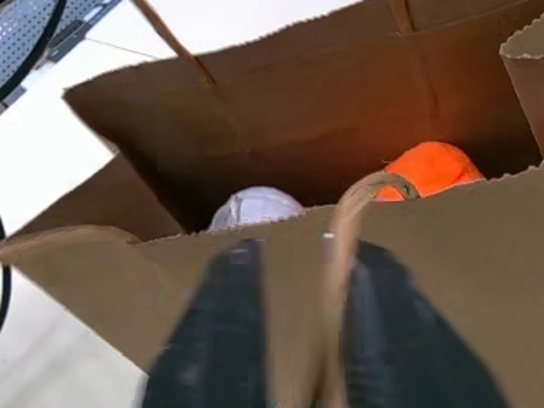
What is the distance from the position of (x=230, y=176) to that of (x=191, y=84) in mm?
57

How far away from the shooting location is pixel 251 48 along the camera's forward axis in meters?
0.222

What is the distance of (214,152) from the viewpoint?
26.9cm

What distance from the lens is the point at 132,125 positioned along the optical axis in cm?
26.1

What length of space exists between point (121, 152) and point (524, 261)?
182 mm

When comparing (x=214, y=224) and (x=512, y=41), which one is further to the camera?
(x=214, y=224)

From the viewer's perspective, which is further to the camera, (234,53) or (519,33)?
(234,53)

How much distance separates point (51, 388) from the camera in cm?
34.0

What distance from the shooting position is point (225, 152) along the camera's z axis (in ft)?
0.878

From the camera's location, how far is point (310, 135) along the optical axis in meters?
0.252

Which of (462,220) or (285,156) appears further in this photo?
(285,156)

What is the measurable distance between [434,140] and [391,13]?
0.205 feet

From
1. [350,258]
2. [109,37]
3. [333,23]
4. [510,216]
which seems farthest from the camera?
[109,37]

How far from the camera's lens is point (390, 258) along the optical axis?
0.292 ft

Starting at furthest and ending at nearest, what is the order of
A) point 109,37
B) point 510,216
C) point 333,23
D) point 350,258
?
point 109,37 → point 333,23 → point 510,216 → point 350,258

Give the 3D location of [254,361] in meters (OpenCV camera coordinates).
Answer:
(-0.002, 0.019, 0.069)

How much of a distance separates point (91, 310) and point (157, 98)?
0.097m

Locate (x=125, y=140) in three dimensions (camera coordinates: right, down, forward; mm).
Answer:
(-72, -31, 269)

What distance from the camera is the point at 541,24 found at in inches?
5.94

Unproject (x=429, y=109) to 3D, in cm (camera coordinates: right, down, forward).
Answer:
(6.3, -3.8, 22.9)

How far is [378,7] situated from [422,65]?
0.030 m

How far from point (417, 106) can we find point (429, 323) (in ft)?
0.553

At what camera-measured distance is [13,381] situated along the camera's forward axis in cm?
35.6
